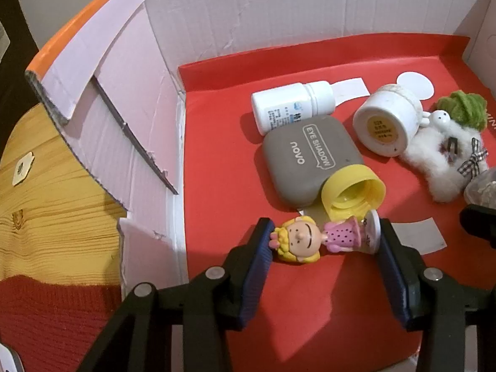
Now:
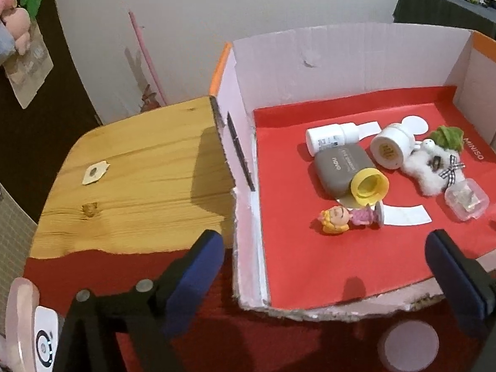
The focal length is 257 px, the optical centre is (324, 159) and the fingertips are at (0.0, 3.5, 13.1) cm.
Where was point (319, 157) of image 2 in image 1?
[271, 139]
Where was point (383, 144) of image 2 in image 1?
[375, 118]
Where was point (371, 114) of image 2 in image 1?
[354, 67]
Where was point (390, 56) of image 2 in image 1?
out of view
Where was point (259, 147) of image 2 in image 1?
[188, 121]
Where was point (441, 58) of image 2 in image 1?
out of view
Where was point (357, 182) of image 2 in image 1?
[333, 188]
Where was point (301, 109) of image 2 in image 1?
[250, 60]
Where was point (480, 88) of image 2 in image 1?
out of view
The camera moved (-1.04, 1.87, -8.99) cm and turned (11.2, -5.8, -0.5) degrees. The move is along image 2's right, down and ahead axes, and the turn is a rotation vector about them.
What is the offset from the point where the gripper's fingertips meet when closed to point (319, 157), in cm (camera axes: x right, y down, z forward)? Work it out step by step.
Same point in image 1: (271, 139)
Lens distortion: small
With the camera's turn undone = (271, 139) rotated by (-11.2, 5.8, 0.5) degrees = (298, 189)
Disparity in y = 189 - 157 = 32 px
Pixels from centre = 189 - 159 = 30 px
Depth = (focal length · move down - pixels from centre · move ahead) / disparity = (257 · 1.87 - 30 · (-8.99)) / 32 = (480.59 - (-269.7)) / 32 = 750.29 / 32 = 23.4 cm
Right of the camera = (x - centre x) · depth / focal length = (319 - 324) · 23.4 / 257 = -0.5 cm
Down from the camera = (y - centre y) · depth / focal length = (157 - 159) · 23.4 / 257 = -0.2 cm
Offset = (right, down, depth) - fingertips = (-0.5, -0.2, 23.4) - (0.0, 3.5, 13.1) = (-0.5, -3.7, 10.3) cm
Between the fingers? no
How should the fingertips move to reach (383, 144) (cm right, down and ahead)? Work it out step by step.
Same point in image 1: (375, 118)
Lens distortion: small
With the camera's turn undone = (375, 118) rotated by (-11.2, 5.8, 0.5) degrees = (402, 169)
Disparity in y = 169 - 144 = 25 px
Pixels from centre = 169 - 159 = 10 px
Depth = (focal length · move down - pixels from centre · move ahead) / disparity = (257 · 1.87 - 10 · (-8.99)) / 25 = (480.59 - (-89.9)) / 25 = 570.49 / 25 = 22.8 cm
Right of the camera ≈ 5.4 cm
Down from the camera ≈ -1.4 cm
Offset = (right, down, depth) - fingertips = (5.4, -1.4, 22.8) - (0.0, 3.5, 13.1) = (5.4, -4.9, 9.7) cm
Between the fingers? no
